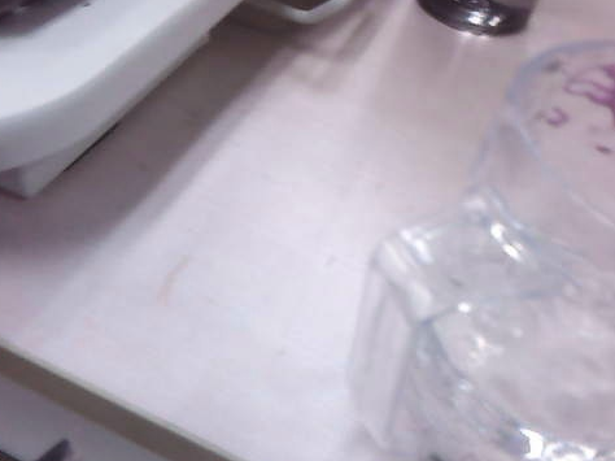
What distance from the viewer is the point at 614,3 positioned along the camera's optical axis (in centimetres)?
40.4

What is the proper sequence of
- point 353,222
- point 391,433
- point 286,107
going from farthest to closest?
point 286,107 → point 353,222 → point 391,433

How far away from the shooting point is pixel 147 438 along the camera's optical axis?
0.174 meters

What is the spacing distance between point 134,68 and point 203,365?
9.6 cm

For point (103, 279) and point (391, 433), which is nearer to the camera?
point (391, 433)

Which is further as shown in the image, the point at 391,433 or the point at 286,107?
the point at 286,107

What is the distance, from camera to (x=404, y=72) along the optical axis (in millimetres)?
307

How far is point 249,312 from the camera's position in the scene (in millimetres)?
193

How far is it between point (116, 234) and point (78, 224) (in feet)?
0.046

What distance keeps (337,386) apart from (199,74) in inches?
6.63

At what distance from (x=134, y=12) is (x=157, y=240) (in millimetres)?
77

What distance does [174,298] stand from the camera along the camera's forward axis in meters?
0.193

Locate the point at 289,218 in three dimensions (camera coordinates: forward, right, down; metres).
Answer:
(0.224, -0.007, -0.004)

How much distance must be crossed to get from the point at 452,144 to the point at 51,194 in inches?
6.73

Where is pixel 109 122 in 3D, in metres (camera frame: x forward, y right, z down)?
(0.225, -0.076, -0.041)

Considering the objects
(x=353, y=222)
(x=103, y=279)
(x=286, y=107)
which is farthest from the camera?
(x=286, y=107)

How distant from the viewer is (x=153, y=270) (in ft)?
0.654

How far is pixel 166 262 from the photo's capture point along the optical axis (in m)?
0.202

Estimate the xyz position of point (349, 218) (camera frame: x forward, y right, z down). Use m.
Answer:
(0.229, 0.016, -0.005)

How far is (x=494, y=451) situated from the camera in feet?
0.554

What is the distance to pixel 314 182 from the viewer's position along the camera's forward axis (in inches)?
9.45

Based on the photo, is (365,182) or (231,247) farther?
(365,182)

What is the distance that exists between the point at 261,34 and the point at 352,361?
196 millimetres
